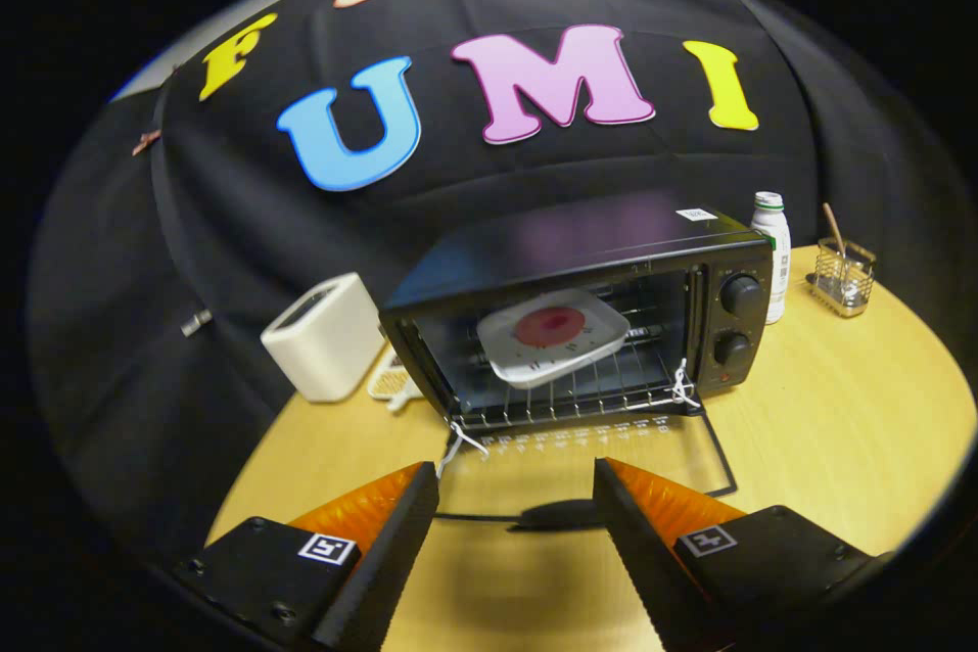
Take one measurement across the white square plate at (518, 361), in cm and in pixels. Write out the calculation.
True size ≈ 14.9 cm
Edges: (487, 360), (616, 310)
Apparent size = √((616 − 487)² + (360 − 310)²) = 138 px
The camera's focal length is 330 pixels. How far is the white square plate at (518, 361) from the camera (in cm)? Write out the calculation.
Distance = focal length × true size ÷ apparent size = 330 × 14.9 ÷ 138 = 35.6 cm
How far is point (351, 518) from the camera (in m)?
0.085
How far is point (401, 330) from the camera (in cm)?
27.4
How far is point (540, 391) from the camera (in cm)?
33.1
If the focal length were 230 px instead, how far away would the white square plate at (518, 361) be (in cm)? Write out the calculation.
Distance = focal length × true size ÷ apparent size = 230 × 14.9 ÷ 138 = 24.8 cm
